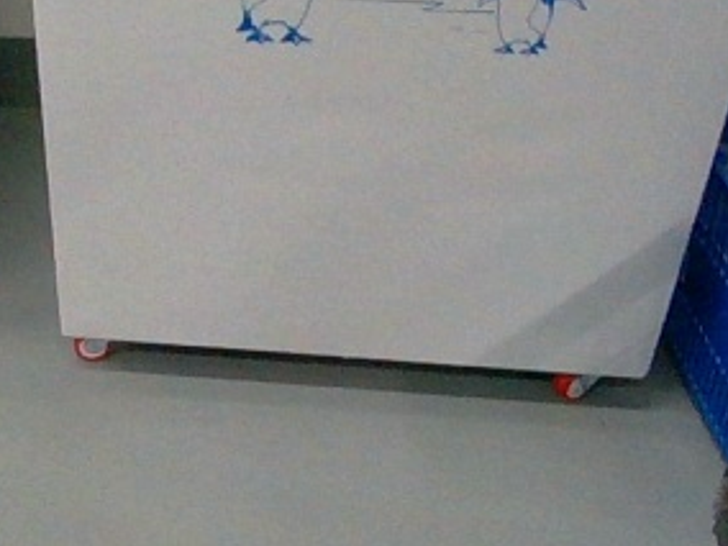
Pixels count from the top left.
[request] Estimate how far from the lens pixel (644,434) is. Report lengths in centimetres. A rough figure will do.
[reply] 92 cm
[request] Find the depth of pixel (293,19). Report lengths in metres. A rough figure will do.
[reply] 0.70 m
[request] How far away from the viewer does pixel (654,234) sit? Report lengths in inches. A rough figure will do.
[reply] 31 in
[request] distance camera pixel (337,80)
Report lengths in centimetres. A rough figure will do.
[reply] 73 cm
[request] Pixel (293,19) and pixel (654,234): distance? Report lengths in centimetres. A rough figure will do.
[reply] 31 cm
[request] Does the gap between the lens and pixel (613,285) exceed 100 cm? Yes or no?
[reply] no
